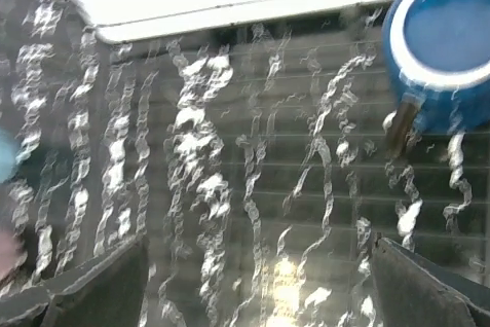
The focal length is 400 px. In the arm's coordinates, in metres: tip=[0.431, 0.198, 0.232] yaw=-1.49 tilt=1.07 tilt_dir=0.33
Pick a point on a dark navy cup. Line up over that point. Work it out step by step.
Dark navy cup: at (459, 31)
Going straight down, the gripper lands at: (363, 252)
Error right in the image ≈ 0.081 m
Error up in the image ≈ 0.124 m
Image right, in the arm's axes = (cos(yaw), sin(yaw)) = (cos(-1.49), sin(-1.49)) = (0.081, -0.997)
Image up, in the arm's axes = (-sin(yaw), cos(yaw)) = (0.997, 0.081)
Move = error right × image right + error up × image up = 0.081 × (0.081, -0.997) + 0.124 × (0.997, 0.081) = (0.130, -0.071) m
New position = tip + move = (0.431, 0.198) + (0.130, -0.071) = (0.561, 0.127) m
Length of the move = √(0.130² + (-0.071)²) = 0.148 m
Lined up before the move (within 0.02 m)? 0.148 ≥ 0.02, so no
